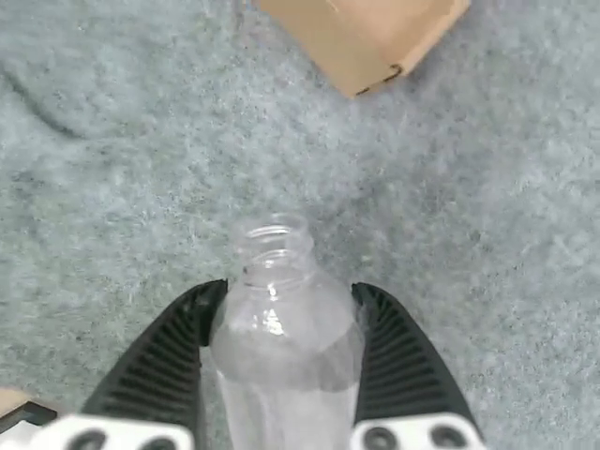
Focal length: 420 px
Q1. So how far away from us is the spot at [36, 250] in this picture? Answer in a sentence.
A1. The depth is 0.182 m.

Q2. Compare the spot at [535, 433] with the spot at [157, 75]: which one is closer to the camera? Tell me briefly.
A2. the spot at [157, 75]

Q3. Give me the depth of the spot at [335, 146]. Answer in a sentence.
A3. The camera is 0.210 m from the spot at [335, 146].

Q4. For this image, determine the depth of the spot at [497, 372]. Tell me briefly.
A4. Approximately 0.238 m.

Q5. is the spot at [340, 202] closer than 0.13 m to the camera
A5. no

